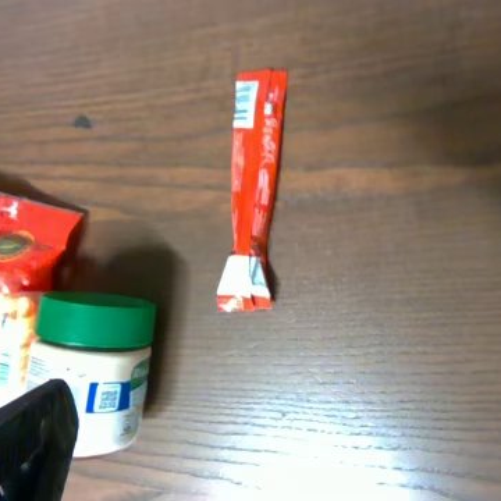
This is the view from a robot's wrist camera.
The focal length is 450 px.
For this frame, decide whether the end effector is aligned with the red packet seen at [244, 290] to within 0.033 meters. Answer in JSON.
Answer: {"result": false}
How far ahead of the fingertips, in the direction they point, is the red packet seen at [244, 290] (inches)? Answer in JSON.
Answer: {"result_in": 6.5}
